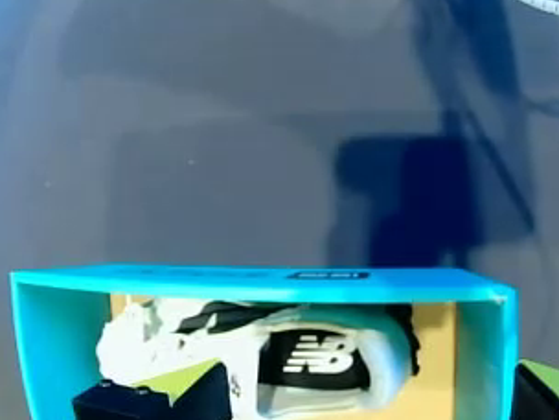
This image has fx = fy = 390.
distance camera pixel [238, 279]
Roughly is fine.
It's 26cm away.

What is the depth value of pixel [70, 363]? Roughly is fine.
Estimated at 32cm.

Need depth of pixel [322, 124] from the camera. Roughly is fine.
That's 36cm.

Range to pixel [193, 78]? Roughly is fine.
I'd estimate 40cm.

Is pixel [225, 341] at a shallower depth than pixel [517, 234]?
yes

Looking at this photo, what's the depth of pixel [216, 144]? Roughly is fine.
38cm, roughly.

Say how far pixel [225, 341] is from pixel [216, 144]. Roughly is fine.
About 20cm.

